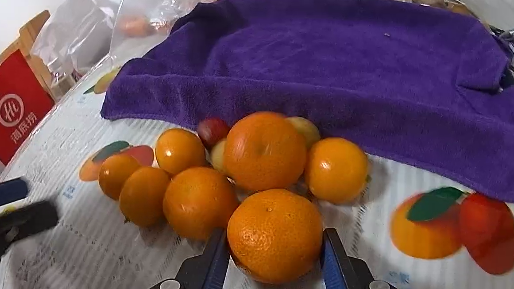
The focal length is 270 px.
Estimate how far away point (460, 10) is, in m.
0.24
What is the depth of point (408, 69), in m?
0.21
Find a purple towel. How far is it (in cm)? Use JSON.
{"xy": [400, 79], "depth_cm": 19.8}
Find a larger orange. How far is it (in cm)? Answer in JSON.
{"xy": [275, 231], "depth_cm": 9.8}
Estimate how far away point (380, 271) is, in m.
0.12
